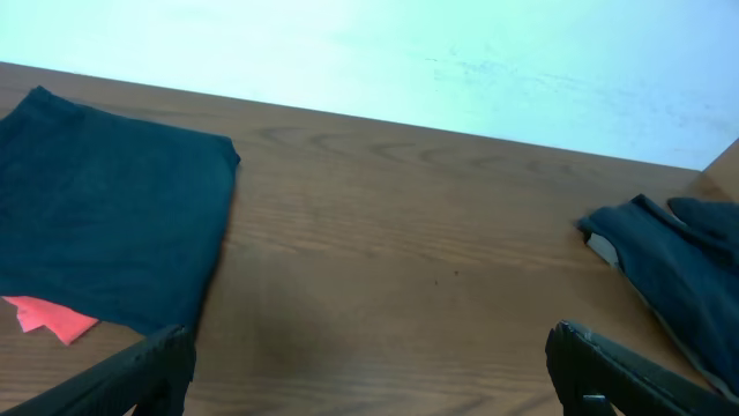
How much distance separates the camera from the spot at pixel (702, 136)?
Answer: ~0.870 m
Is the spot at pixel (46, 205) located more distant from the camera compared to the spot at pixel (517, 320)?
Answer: nope
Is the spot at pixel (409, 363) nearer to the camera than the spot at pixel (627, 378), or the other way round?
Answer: the spot at pixel (627, 378)
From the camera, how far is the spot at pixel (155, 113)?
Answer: ~0.613 m
